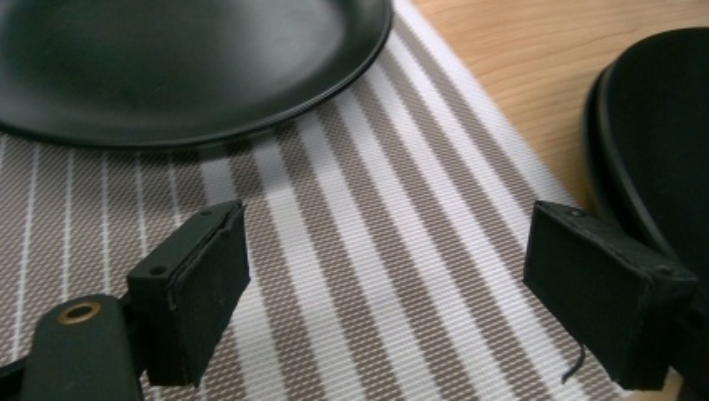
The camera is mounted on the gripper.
The distance separating the spot at pixel (383, 147) and the striped placemat at (351, 251) is roughly 5.6 centimeters.
Of the pair the spot at pixel (315, 136) and the striped placemat at (351, 251), the one farther out is the spot at pixel (315, 136).
Between the spot at pixel (238, 311) and the spot at pixel (383, 147), the one that lies farther from the camera is the spot at pixel (383, 147).
Between the spot at pixel (440, 189) and the spot at pixel (281, 52), the one closer to the camera is the spot at pixel (440, 189).
Going straight from the spot at pixel (102, 197) to the spot at pixel (706, 82) covers 28.5 centimeters.
The spot at pixel (706, 82) sits 18.2 centimeters from the camera.
The scene depth at the spot at pixel (102, 197) is 14.2 centimeters.
